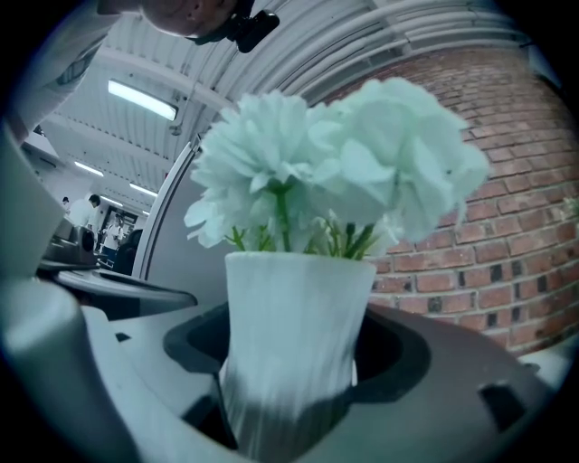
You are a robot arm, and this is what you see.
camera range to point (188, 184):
20 in
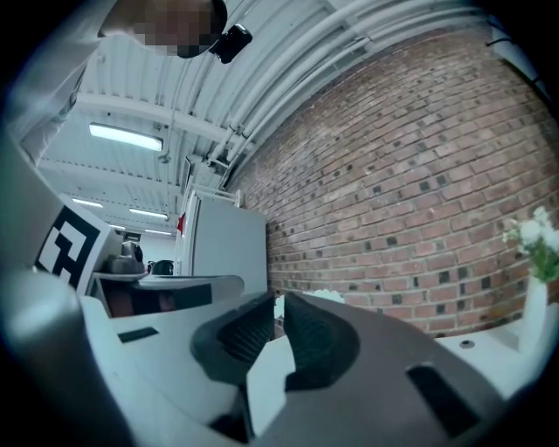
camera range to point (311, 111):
36 in
